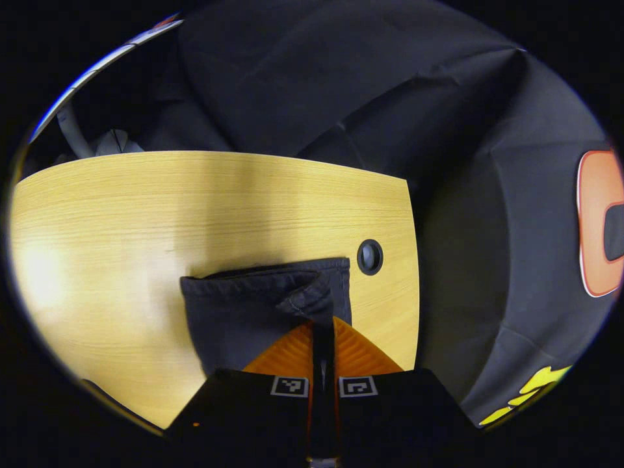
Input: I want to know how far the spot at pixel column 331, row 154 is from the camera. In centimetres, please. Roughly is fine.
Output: 56
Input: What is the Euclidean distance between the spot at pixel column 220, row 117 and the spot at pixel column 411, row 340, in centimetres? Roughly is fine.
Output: 90
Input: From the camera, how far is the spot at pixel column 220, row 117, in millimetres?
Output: 548
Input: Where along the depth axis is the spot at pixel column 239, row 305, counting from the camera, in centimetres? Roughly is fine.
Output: 18
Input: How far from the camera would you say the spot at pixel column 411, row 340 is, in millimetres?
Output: 352
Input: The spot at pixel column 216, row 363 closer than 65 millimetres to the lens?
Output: Nope.
